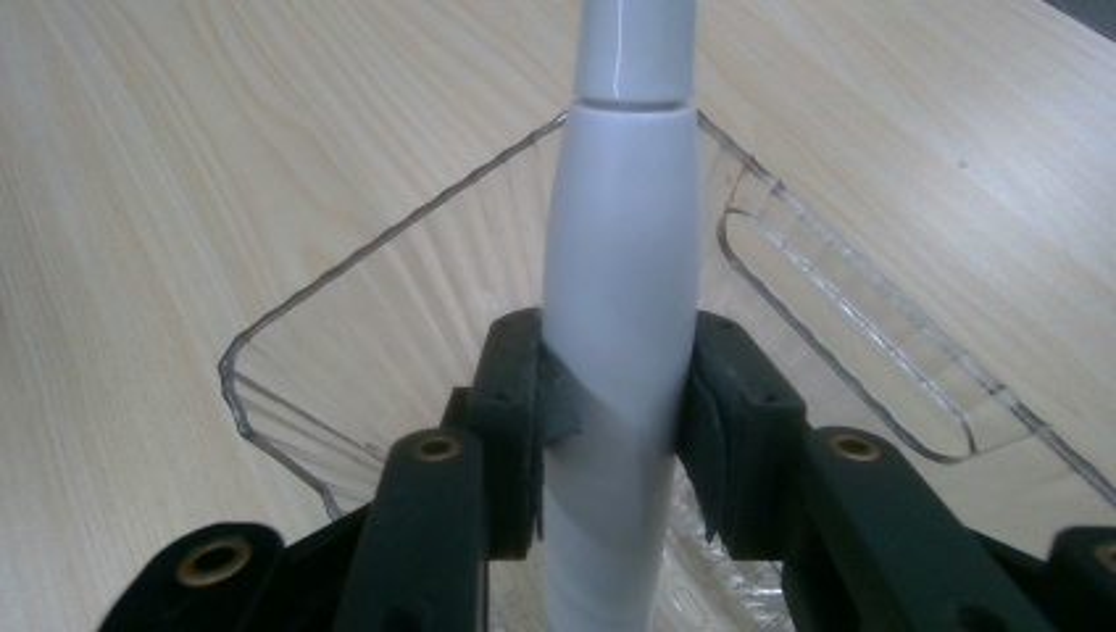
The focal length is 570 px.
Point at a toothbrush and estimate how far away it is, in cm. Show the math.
Position in the image: (622, 272)
Endpoints: (542, 310), (692, 320)
Apparent size = sqrt((692 - 542)^2 + (320 - 310)^2) = 150 px
True size: about 2.3 cm
Depth = focal length * true size / apparent size = 570 * 2.3 / 150 = 8.7 cm
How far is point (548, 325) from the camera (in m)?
0.092
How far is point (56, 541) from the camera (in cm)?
18.3
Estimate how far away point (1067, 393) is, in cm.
19.5
